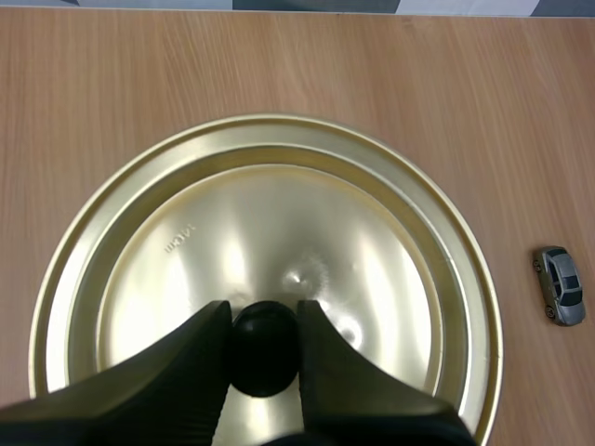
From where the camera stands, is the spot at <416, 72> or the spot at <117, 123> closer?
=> spot at <117, 123>
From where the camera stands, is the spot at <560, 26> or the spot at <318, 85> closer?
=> spot at <318, 85>
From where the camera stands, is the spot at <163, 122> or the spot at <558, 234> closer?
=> spot at <163, 122>
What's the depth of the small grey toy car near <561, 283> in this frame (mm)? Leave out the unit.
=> 296
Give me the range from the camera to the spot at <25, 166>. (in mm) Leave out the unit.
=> 263
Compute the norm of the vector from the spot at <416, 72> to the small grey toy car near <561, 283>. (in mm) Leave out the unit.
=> 225
